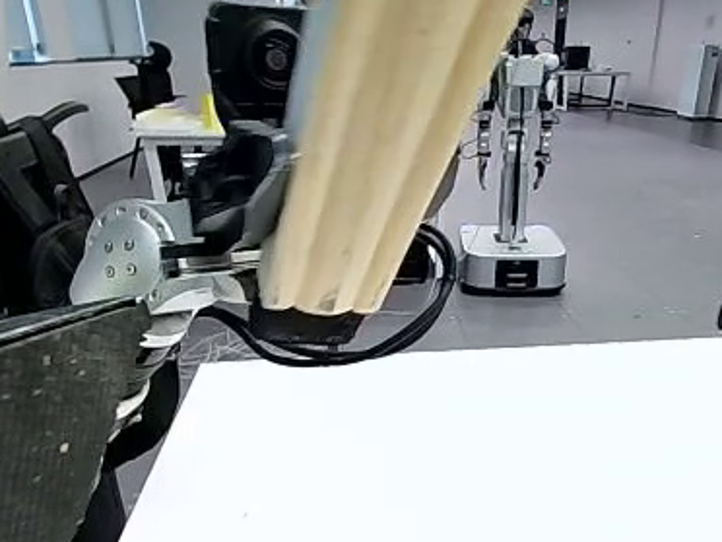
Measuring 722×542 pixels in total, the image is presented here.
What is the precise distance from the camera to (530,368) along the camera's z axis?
2.182 feet

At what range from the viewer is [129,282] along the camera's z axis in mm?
345

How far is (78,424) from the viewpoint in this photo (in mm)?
89

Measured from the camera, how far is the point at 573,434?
0.556 m

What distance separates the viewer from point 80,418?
8.9cm
